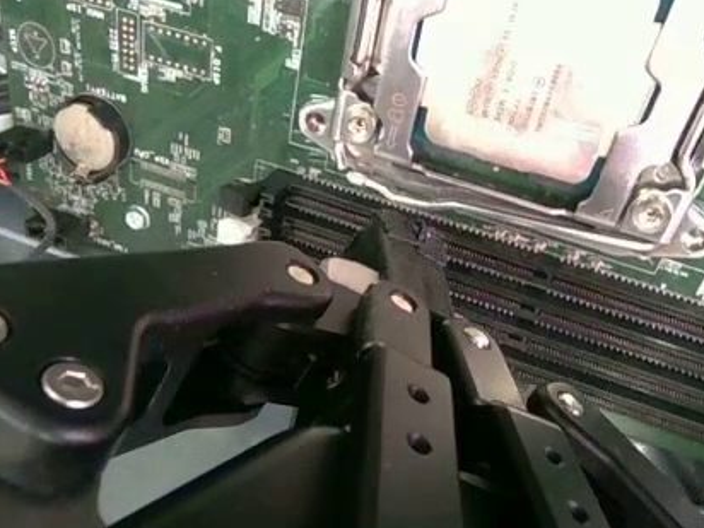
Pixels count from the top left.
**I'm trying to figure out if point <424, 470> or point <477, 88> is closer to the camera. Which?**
Point <424, 470>

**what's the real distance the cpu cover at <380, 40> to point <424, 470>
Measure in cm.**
10 cm

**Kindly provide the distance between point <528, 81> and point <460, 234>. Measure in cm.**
4 cm

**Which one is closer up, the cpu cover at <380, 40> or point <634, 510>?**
Point <634, 510>

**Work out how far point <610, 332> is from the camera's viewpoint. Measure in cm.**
17 cm

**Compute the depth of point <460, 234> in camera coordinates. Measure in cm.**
17 cm

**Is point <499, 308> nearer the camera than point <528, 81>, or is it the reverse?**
Point <528, 81>

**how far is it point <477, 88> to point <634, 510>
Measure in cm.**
9 cm

